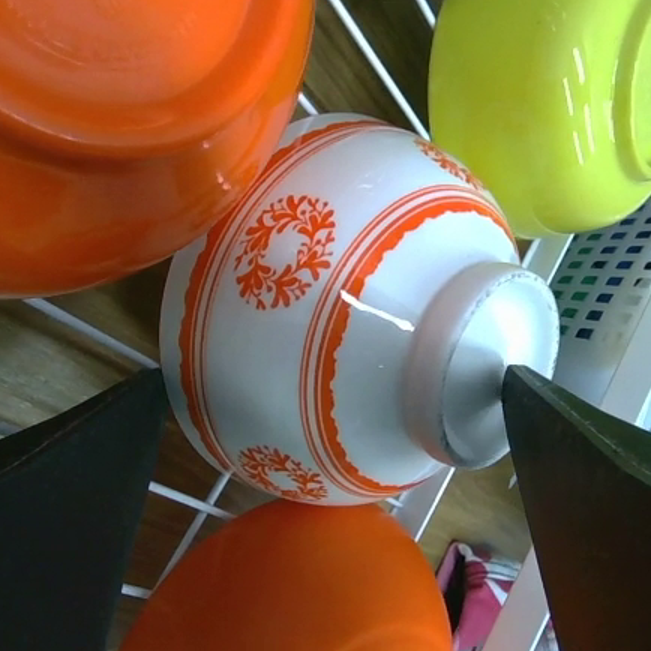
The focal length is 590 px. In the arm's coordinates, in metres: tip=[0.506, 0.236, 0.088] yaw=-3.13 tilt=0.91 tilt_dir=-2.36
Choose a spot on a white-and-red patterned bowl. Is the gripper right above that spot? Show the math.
White-and-red patterned bowl: pixel (345, 321)
Where the gripper would land: (331, 379)
Gap right in the picture: about -0.011 m (measured parallel to the ground, though from here the point appears right of the landing spot)
Gap up in the picture: about 0.022 m
Picture right, in the arm's axes = (cos(yaw), sin(yaw)) = (cos(-3.13), sin(-3.13)) = (-1.000, -0.012)
Picture up, in the arm's axes = (-sin(yaw), cos(yaw)) = (0.012, -1.000)
Move = gap right * picture right + gap up * picture up = -0.011 * (-1.000, -0.012) + 0.022 * (0.012, -1.000) = (0.011, -0.022) m
Target = tip + move = (0.506, 0.236) + (0.011, -0.022) = (0.517, 0.214) m
Distance to move = sqrt(0.011^2 + (-0.022)^2) = 0.025 m
Lined up (within 0.02 m)? 0.025 >= 0.02, so no
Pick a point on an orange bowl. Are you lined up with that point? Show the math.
Orange bowl: pixel (296, 579)
Where the gripper would land: (331, 379)
Gap right in the picture: about -0.014 m
Gap up in the picture: about -0.053 m
Picture right, in the arm's axes = (cos(yaw), sin(yaw)) = (cos(-3.13), sin(-3.13)) = (-1.000, -0.012)
Picture up, in the arm's axes = (-sin(yaw), cos(yaw)) = (0.012, -1.000)
Move = gap right * picture right + gap up * picture up = -0.014 * (-1.000, -0.012) + (-0.053) * (0.012, -1.000) = (0.013, 0.053) m
Target = tip + move = (0.506, 0.236) + (0.013, 0.053) = (0.519, 0.289) m
Distance to move = sqrt(0.013^2 + 0.053^2) = 0.055 m
Lined up (within 0.02 m)? 0.055 >= 0.02, so no
